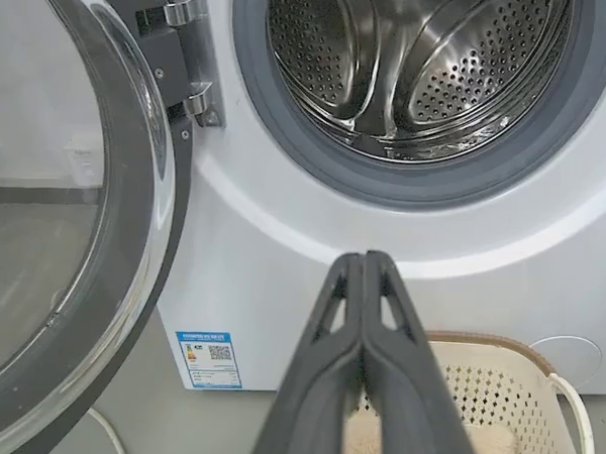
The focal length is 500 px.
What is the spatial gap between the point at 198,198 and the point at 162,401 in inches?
14.11

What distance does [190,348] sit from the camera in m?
0.654

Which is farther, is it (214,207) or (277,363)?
(277,363)

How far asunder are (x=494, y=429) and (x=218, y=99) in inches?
19.37

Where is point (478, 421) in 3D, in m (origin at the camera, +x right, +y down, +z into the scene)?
(0.220, 0.248, 0.597)

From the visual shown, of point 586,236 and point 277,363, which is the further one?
point 277,363

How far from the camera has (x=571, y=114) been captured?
438 millimetres

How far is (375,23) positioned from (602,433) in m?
0.673

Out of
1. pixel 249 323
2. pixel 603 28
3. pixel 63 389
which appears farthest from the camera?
pixel 249 323

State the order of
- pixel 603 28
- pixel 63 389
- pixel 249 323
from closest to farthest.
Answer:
pixel 63 389 < pixel 603 28 < pixel 249 323

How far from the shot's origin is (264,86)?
1.540 ft

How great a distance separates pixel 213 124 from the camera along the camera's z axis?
0.495 meters

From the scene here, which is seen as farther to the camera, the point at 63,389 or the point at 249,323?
the point at 249,323

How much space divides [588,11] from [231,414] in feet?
2.092

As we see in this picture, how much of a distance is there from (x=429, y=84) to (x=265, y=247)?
1.368ft

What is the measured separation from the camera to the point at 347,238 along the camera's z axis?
0.547m

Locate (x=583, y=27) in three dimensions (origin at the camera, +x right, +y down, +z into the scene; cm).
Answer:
(24.5, -17.7, 40.6)

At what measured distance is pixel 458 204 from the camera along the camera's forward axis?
0.507 m

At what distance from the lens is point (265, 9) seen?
1.422 ft

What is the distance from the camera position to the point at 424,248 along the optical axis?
539 millimetres

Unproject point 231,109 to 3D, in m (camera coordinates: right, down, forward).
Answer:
(-0.066, -0.111, 0.489)

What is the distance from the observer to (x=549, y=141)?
1.490ft

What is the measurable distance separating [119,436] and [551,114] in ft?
2.183
